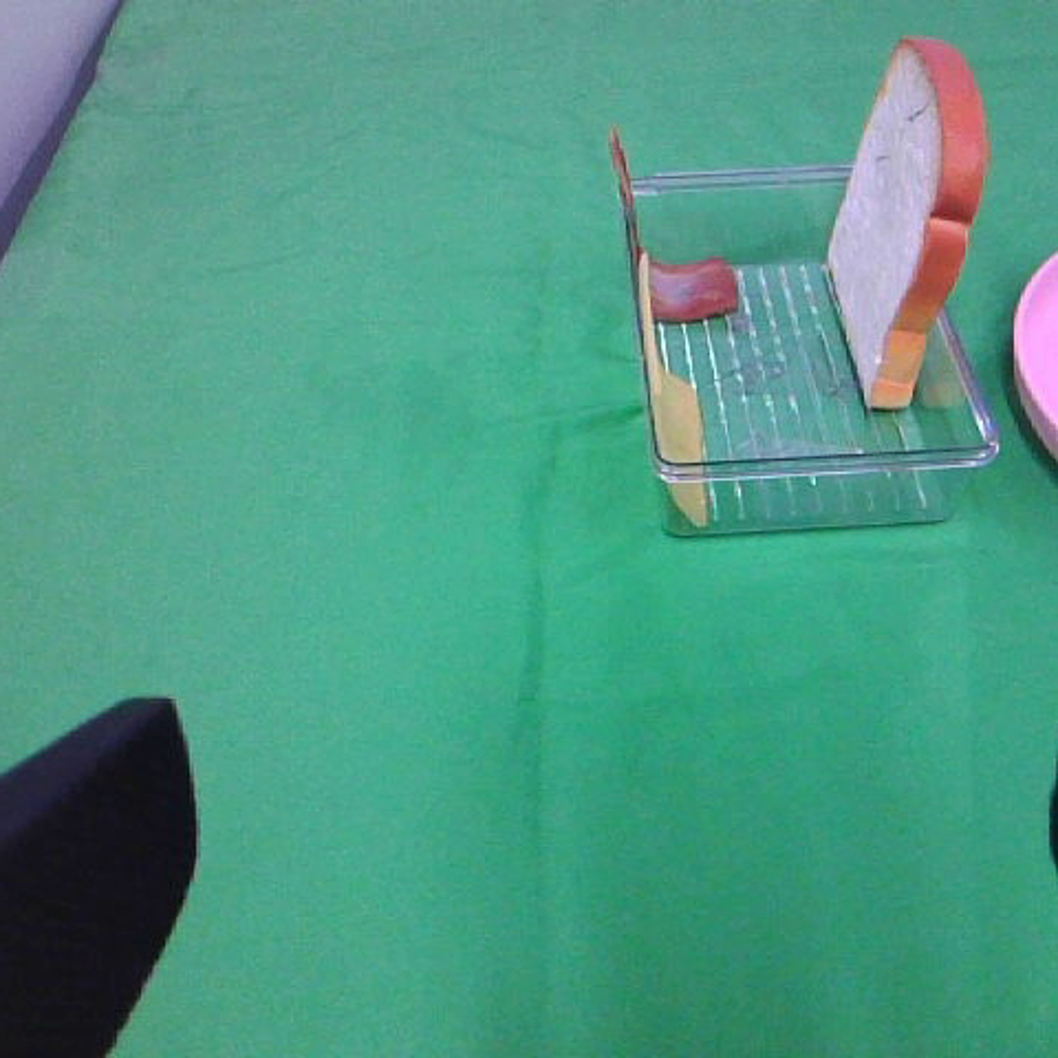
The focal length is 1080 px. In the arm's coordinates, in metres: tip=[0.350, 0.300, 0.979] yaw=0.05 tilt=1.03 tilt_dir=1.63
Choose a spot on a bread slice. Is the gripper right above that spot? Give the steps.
Bread slice: at (907, 210)
Spot straight below the gripper: below the picture
Offset right in the picture ≈ 0.117 m
Offset up in the picture ≈ 0.307 m
Picture right, in the arm's axes = (cos(yaw), sin(yaw)) = (cos(0.05), sin(0.05)) = (0.999, 0.050)
Picture up, in the arm's axes = (-sin(yaw), cos(yaw)) = (-0.050, 0.999)
Move = offset right × picture right + offset up × picture up = 0.117 × (0.999, 0.050) + 0.307 × (-0.050, 0.999) = (0.102, 0.313) m
New position = tip + move = (0.350, 0.300) + (0.102, 0.313) = (0.452, 0.613) m
Length of the move = √(0.102² + 0.313²) = 0.329 m
Lined up (within 0.02 m)? 0.329 ≥ 0.02, so no
